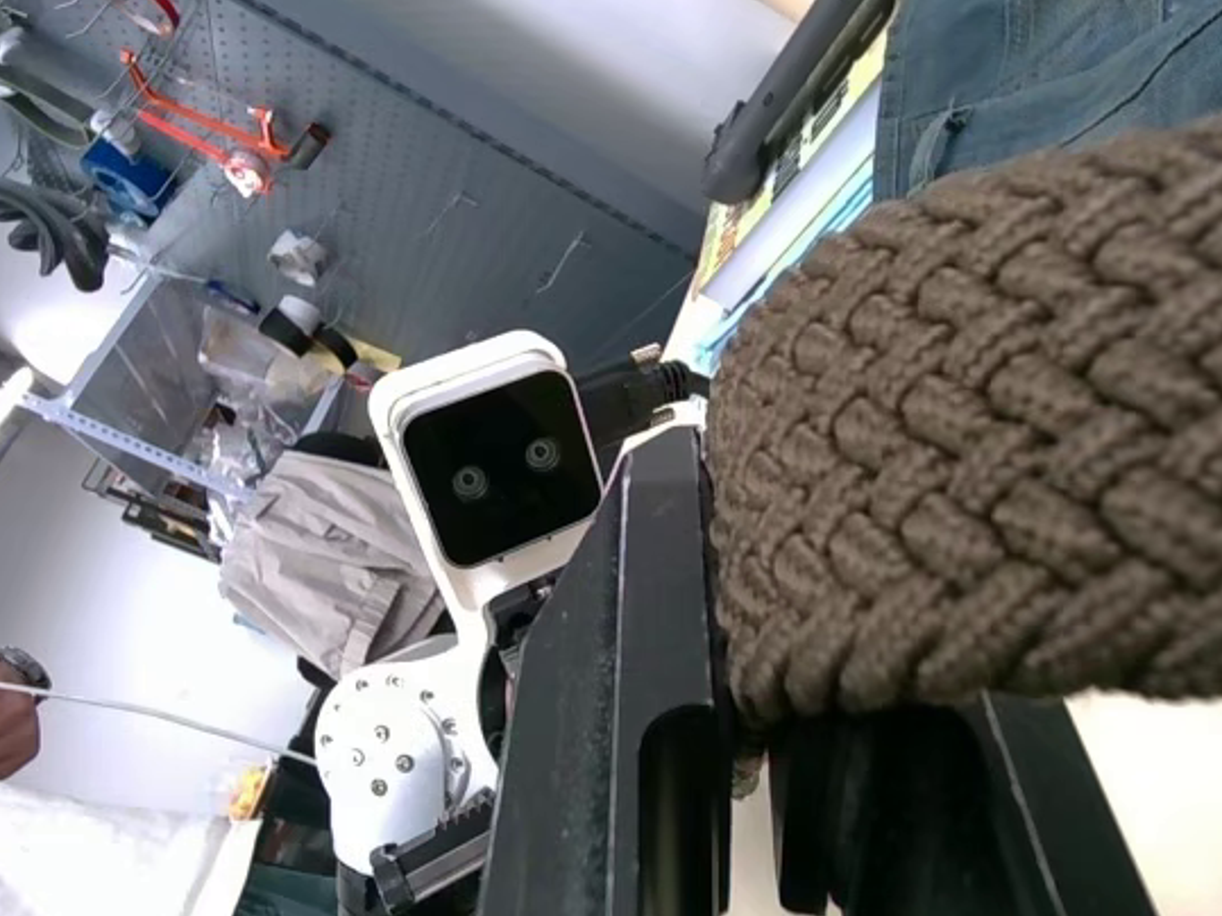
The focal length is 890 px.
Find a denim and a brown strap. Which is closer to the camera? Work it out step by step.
Denim: at (1059, 23), depth ≈ 41.2 cm
Brown strap: at (1071, 427), depth ≈ 5.5 cm
Depths: 5.5 < 41.2
Closer to the camera: brown strap
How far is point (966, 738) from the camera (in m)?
0.06
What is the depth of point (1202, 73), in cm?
29.5
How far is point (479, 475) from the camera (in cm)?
20.1
